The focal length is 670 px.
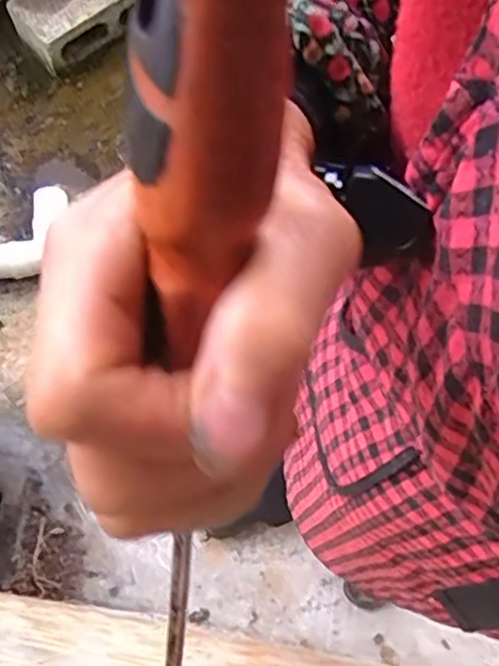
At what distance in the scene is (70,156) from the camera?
1.60 meters

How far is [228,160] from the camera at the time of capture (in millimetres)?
122

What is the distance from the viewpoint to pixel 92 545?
1.24m

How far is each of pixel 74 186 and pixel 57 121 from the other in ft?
0.59

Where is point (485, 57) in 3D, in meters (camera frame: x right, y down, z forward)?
(0.068, -0.081, 0.200)

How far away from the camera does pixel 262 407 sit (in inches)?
5.19

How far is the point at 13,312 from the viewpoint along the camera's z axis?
4.779ft

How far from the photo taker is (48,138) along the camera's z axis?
1.61m

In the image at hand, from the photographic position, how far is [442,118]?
0.22 metres

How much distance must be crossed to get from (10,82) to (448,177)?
1683 millimetres

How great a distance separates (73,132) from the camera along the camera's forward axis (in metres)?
1.62

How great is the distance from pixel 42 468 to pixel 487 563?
1.06 m

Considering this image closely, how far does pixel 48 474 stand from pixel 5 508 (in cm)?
11.2

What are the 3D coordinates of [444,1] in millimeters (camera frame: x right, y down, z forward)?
(59, -102, 209)

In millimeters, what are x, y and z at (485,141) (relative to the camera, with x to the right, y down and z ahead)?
(70, -57, 204)

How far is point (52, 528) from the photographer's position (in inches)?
48.85

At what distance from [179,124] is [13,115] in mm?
1821
